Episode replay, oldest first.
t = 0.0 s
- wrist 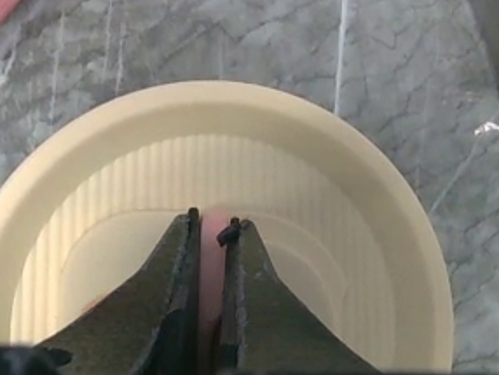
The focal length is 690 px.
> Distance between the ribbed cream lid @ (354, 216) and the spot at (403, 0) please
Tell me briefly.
I get 0.109 meters.
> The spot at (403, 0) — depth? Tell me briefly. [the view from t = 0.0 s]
Its depth is about 0.243 meters.
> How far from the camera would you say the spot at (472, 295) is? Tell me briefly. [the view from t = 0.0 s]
0.249 meters from the camera.
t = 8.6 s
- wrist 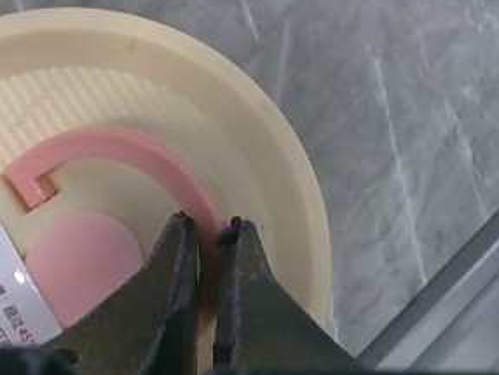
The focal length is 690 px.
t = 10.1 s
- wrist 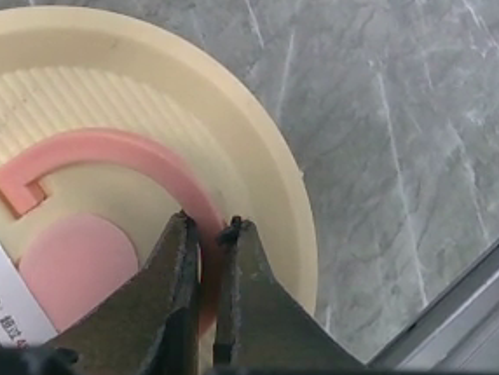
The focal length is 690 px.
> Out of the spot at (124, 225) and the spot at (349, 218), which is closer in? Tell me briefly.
The spot at (124, 225) is closest.
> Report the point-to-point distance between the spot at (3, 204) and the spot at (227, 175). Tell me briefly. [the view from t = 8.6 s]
Approximately 0.050 meters.
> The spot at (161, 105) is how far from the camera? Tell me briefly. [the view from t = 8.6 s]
Roughly 0.158 meters from the viewpoint.
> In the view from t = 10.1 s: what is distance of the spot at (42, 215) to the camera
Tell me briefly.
It's about 0.150 meters away.
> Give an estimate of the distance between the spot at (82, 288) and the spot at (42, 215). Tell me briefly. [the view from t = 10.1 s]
Estimated: 0.018 meters.
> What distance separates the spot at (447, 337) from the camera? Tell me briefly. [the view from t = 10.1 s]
Roughly 0.269 meters.
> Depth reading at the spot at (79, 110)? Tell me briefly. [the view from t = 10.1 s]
Around 0.154 meters.
